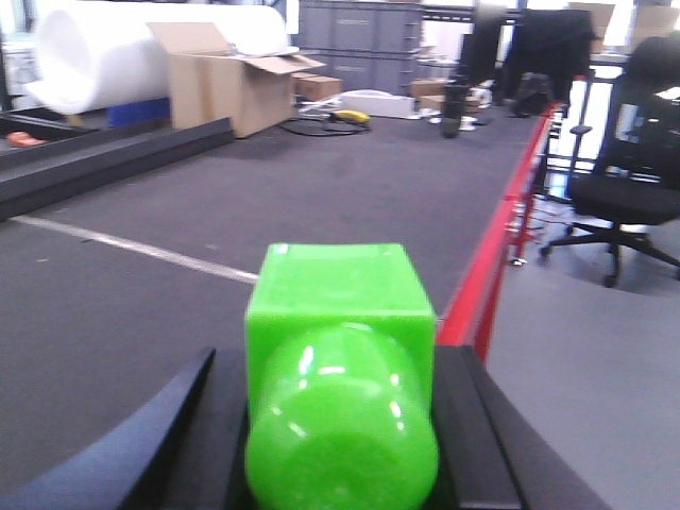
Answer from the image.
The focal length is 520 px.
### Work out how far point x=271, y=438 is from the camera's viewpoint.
Its depth is about 3.1 inches.

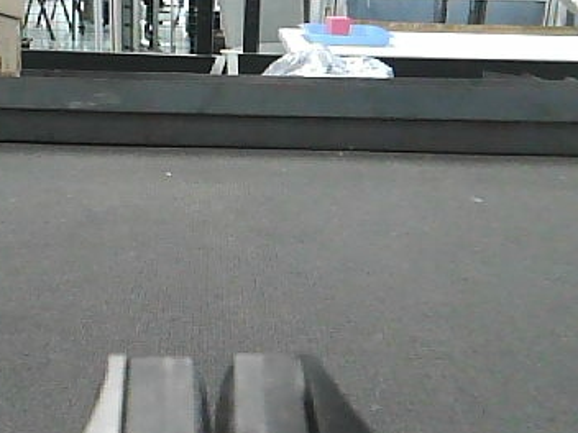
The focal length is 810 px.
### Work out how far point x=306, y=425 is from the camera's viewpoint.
Its depth is about 3.9 inches.

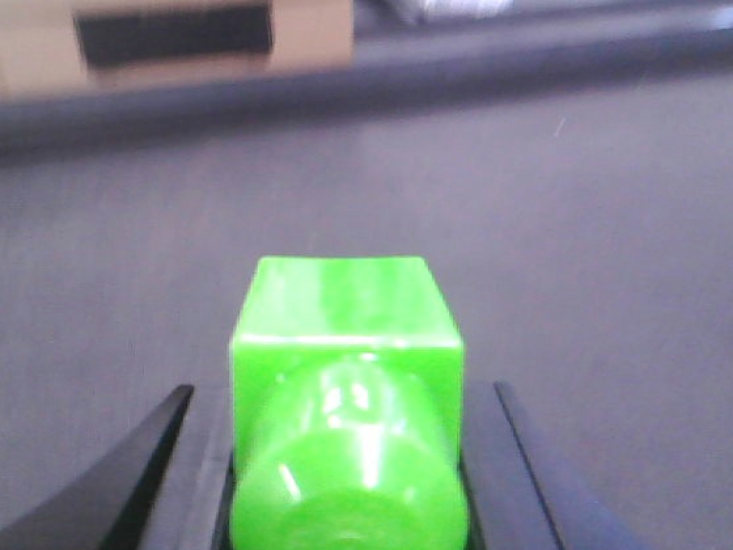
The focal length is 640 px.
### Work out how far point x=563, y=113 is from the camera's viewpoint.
Its depth is about 35.3 inches.

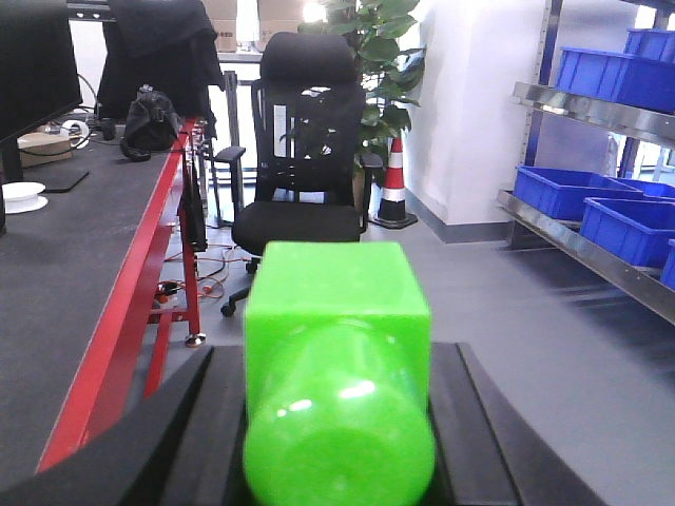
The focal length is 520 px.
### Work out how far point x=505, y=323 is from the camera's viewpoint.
Its depth is about 82.7 inches.

